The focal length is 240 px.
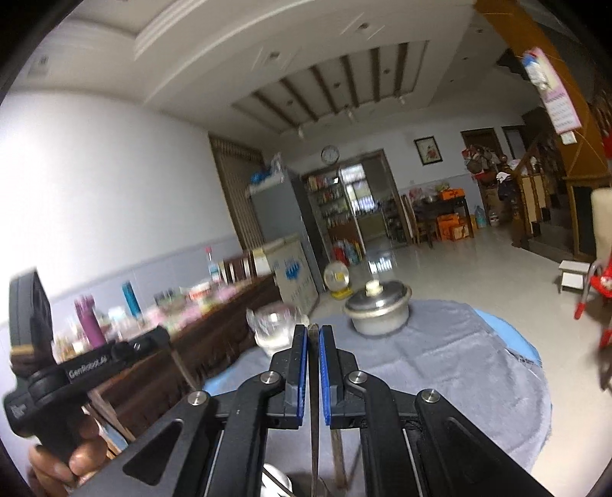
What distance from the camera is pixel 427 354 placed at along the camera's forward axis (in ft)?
1.581

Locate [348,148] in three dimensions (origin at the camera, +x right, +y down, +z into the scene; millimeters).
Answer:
(789, -2500, 4340)

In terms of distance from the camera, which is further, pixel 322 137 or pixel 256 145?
pixel 322 137

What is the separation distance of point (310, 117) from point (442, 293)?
347.5 cm

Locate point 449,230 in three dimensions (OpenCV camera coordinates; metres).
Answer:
(2.528, -0.711, 3.692)

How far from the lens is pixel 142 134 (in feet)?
4.903

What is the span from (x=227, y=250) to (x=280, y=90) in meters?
2.205

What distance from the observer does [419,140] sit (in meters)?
3.884

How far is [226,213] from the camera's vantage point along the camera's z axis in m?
2.665

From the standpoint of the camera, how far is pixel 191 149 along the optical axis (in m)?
2.187

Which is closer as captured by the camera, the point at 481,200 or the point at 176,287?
the point at 176,287

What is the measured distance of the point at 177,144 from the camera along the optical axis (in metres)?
1.967

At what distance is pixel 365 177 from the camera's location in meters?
4.666

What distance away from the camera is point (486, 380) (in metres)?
0.318

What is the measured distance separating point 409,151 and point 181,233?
435.3 cm

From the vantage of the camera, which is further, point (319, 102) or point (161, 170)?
point (319, 102)

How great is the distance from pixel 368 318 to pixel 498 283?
1.914m
